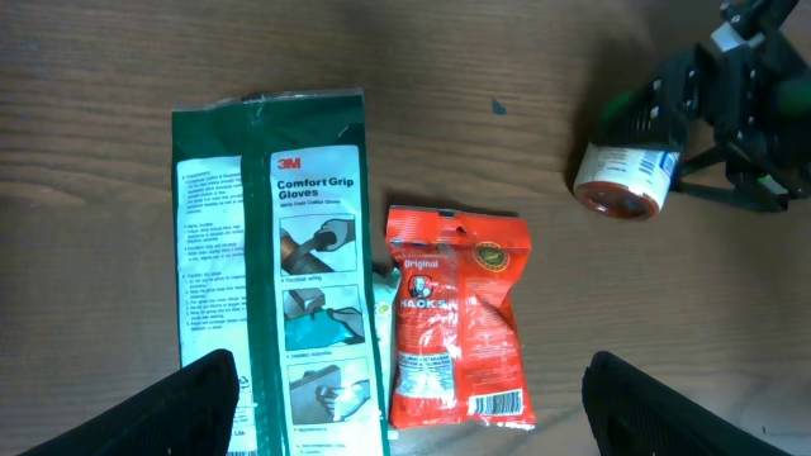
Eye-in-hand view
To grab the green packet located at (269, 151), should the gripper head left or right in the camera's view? left
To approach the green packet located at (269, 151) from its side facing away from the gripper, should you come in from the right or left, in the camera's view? left
